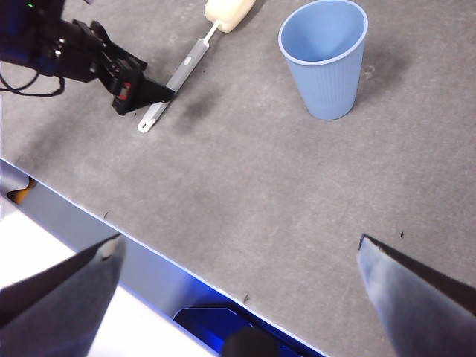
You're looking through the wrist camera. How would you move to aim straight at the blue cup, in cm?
8.4cm right / 8.0cm up
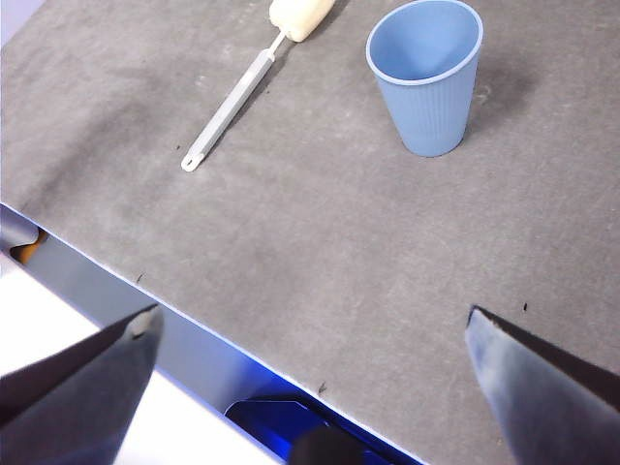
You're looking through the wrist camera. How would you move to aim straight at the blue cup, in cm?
8.7cm right / 8.2cm up
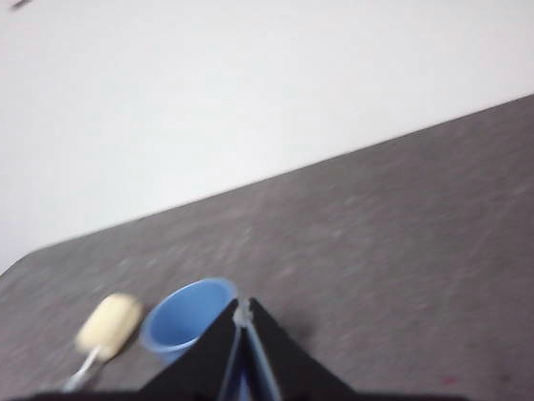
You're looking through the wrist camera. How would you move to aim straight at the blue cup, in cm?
6.1cm left / 14.7cm down
